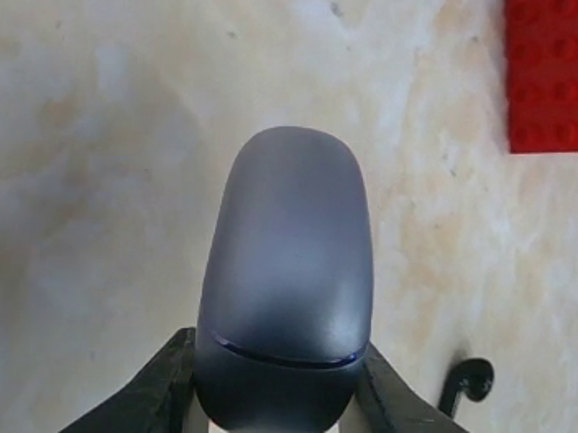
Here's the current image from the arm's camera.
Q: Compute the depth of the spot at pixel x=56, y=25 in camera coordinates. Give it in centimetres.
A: The distance from the camera to the spot at pixel x=56, y=25 is 14.9 cm.
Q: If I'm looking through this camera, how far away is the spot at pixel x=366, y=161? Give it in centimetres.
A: The spot at pixel x=366, y=161 appears at a camera distance of 22.9 cm.
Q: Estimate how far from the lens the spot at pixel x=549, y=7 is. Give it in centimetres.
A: Measured from the camera, the spot at pixel x=549, y=7 is 28.1 cm away.
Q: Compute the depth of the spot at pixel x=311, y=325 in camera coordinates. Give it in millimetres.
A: Relative to the camera, the spot at pixel x=311, y=325 sits at a depth of 103 mm.
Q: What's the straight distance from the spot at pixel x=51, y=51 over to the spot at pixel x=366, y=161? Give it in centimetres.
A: The vector from the spot at pixel x=51, y=51 to the spot at pixel x=366, y=161 has a length of 11.1 cm.
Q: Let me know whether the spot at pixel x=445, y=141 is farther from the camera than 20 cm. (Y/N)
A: Y.
